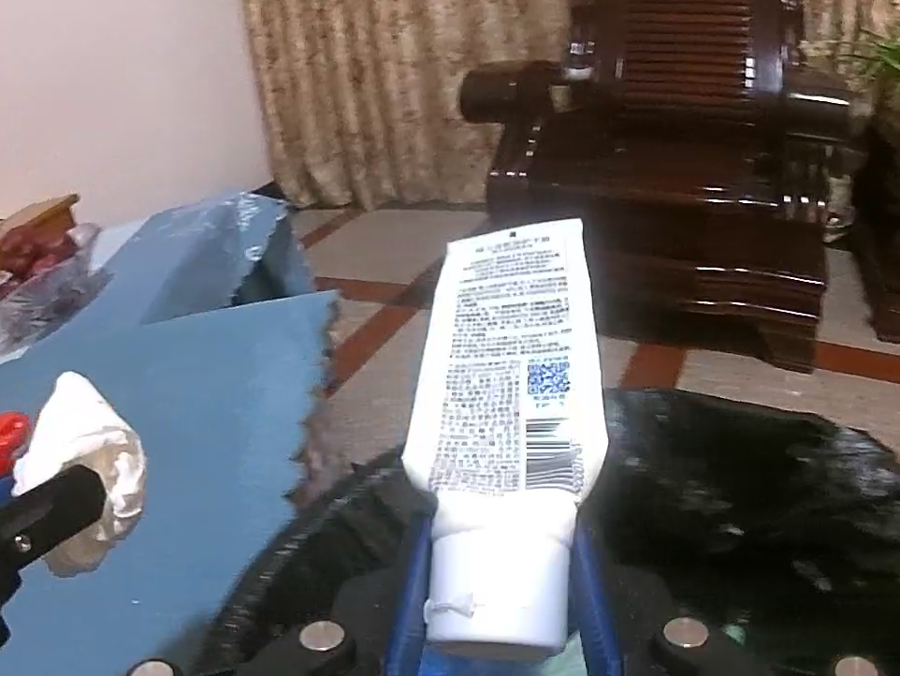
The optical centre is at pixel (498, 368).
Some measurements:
(1) In centimeters, what is the displacement from the camera's optical center to the white squeeze tube? Use the axes x right, y down, z forward.
Solution: 0.2, 1.3, 12.9
(2) x, y, z in centimeters of the white tissue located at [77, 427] relative to the camera (x right, y down, z forward)?
Solution: -13.2, 1.5, 14.4
